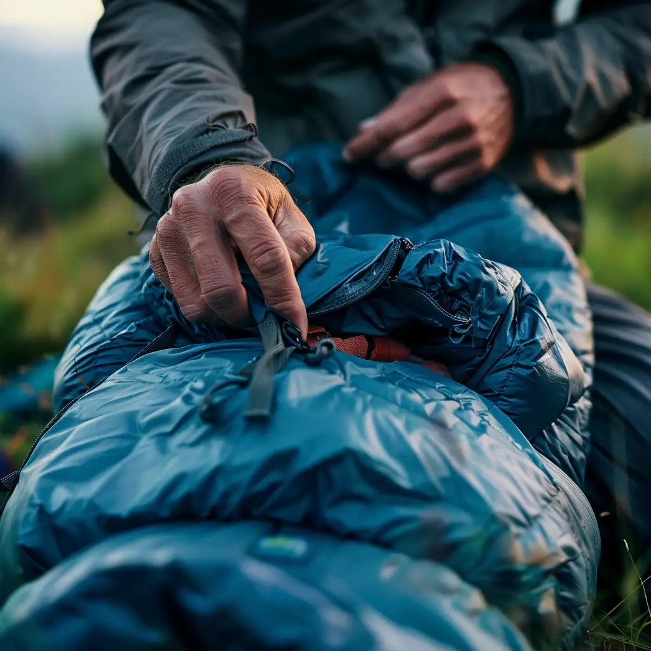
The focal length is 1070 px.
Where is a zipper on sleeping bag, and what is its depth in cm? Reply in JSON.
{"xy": [364, 281], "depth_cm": 79.0}
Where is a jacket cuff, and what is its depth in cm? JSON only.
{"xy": [199, 160], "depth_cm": 89.7}
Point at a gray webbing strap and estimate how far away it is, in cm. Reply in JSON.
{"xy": [266, 368], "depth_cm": 71.6}
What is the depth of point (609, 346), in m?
1.055
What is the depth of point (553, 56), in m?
1.135
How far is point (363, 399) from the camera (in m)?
0.703
